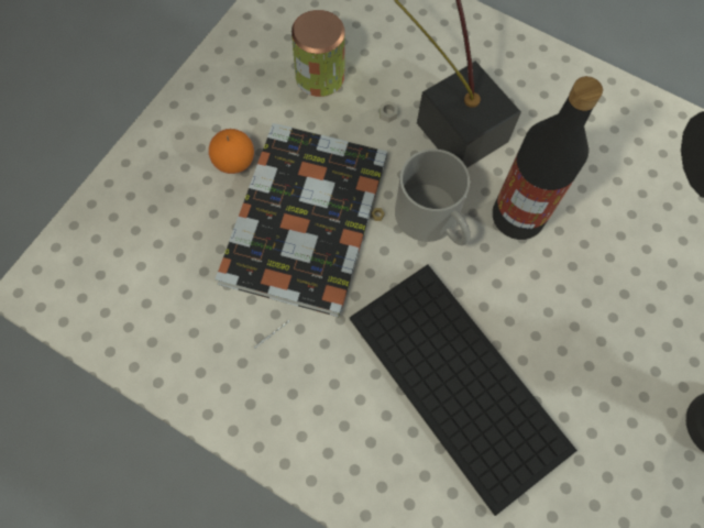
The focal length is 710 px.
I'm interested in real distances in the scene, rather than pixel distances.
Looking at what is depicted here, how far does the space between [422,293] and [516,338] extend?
0.447 feet

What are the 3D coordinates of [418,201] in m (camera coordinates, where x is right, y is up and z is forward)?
(0.094, 0.088, 1.004)

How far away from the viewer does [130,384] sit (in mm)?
908

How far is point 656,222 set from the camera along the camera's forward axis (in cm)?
100.2

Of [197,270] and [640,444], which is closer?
[640,444]

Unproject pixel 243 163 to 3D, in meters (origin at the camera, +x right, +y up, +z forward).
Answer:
(-0.150, 0.139, 0.984)

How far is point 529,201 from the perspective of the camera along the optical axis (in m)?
0.886

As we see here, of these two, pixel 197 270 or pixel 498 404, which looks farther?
pixel 197 270

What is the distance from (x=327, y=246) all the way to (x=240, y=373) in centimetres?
20.2

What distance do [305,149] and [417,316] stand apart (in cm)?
28.9

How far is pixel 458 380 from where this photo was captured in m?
0.899

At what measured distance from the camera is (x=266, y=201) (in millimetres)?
981

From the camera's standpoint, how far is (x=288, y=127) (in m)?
1.025

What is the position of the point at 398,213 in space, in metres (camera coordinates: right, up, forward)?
(0.064, 0.068, 0.968)

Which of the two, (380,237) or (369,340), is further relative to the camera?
(380,237)

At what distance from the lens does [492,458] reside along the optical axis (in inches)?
34.06

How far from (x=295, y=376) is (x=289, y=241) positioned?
0.181 m

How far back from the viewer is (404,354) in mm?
913

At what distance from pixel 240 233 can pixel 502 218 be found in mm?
355

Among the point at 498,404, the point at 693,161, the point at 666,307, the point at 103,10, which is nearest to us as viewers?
the point at 693,161

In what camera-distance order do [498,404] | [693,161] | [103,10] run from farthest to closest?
[103,10] → [498,404] → [693,161]

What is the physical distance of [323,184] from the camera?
992mm

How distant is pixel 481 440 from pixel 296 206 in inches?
15.44
